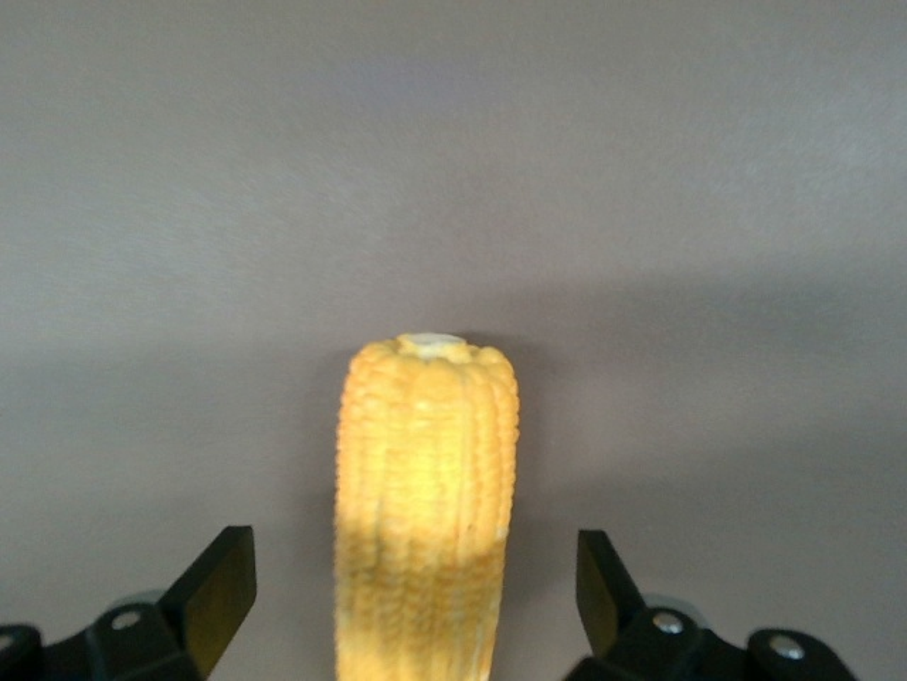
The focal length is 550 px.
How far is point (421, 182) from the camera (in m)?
0.173
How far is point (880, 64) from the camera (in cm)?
16.1
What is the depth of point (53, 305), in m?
0.186
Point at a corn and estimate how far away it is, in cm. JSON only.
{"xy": [427, 432], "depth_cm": 13.2}
